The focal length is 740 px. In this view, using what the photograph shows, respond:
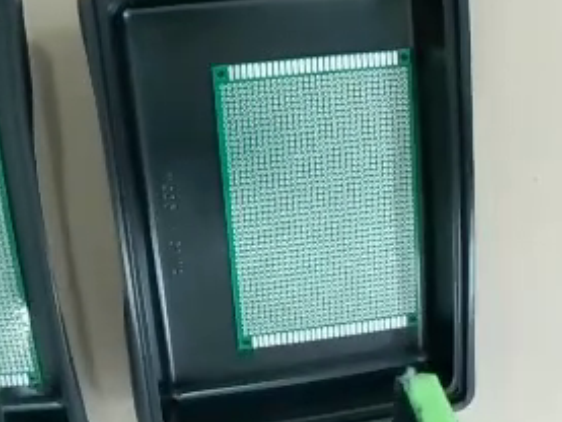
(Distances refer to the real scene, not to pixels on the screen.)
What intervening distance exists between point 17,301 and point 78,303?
2.5 centimetres

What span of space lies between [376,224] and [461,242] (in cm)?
3.9

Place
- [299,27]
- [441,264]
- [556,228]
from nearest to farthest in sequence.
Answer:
[299,27], [441,264], [556,228]

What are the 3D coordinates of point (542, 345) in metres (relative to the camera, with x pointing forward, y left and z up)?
(0.339, -0.128, -0.066)

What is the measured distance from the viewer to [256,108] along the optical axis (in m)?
0.279

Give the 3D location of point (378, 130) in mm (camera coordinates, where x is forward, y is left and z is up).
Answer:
(292, -39, 32)

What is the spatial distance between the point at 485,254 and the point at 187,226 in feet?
0.436

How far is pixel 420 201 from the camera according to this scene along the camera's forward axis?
303mm

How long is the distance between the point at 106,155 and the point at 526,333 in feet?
0.697

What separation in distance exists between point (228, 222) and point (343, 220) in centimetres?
4.8

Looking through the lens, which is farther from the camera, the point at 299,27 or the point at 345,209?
the point at 345,209

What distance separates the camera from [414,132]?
29.4 centimetres

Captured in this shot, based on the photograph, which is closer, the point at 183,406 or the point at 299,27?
the point at 299,27

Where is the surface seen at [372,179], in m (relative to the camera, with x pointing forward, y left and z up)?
(0.297, -0.037, 0.013)

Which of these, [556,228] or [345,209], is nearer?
[345,209]

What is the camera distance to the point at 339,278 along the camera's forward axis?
1.010 feet

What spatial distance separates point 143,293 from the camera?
275mm

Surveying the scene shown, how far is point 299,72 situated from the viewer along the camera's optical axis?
0.278 meters

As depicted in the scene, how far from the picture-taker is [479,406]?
342mm

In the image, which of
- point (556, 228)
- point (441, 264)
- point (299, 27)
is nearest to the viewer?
point (299, 27)

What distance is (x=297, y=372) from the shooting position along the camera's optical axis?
1.038ft

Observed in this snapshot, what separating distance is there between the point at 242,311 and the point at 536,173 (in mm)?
142

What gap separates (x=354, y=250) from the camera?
12.02 inches
